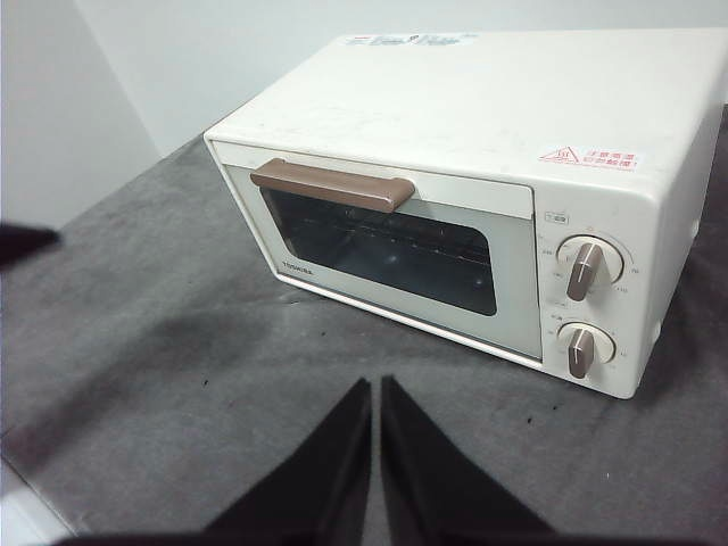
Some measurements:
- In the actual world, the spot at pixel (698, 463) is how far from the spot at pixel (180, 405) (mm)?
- distance from the spot at pixel (698, 463) to the spot at pixel (180, 405) is roughly 429 millimetres
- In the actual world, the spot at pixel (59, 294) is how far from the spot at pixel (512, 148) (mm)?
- distance from the spot at pixel (59, 294) to the spot at pixel (512, 148) is roughly 629 millimetres
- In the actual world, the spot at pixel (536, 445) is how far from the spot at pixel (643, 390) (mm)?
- distance from the spot at pixel (536, 445) to the spot at pixel (643, 390) is roughly 94 millimetres
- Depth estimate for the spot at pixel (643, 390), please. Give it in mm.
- The distance from the camera to the spot at pixel (643, 390) is 393 millimetres.
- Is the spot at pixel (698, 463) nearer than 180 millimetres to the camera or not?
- Nope
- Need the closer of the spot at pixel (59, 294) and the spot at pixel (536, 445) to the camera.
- Comparing the spot at pixel (59, 294) and the spot at pixel (536, 445), the smaller distance from the camera belongs to the spot at pixel (536, 445).
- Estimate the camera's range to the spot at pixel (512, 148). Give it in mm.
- In this image, the depth of the spot at pixel (512, 148) is roughly 309 millimetres.
